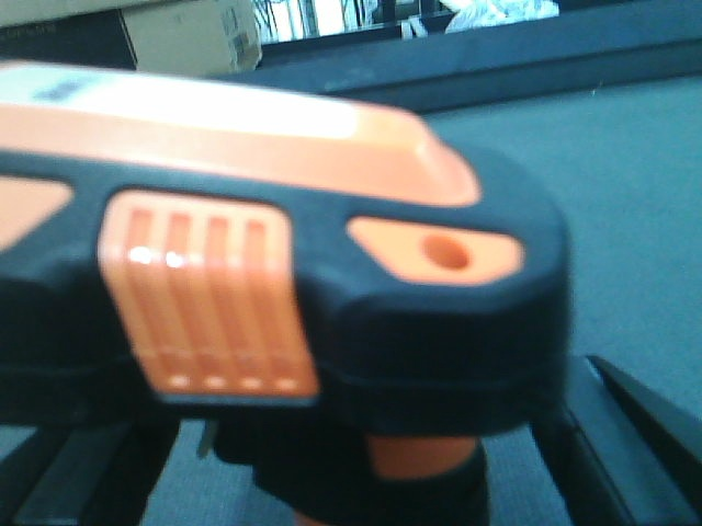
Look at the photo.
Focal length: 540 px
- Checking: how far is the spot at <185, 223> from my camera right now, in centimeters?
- 6 centimeters or so.
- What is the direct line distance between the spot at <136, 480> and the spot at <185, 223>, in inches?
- Estimated: 2 inches.
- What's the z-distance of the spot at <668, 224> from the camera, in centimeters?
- Somewhere near 35 centimeters.
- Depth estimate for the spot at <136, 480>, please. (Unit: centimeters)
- The camera is 8 centimeters from the spot at <136, 480>.
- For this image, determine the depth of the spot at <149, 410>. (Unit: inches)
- Somewhere near 2 inches.
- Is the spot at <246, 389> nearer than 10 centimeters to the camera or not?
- yes
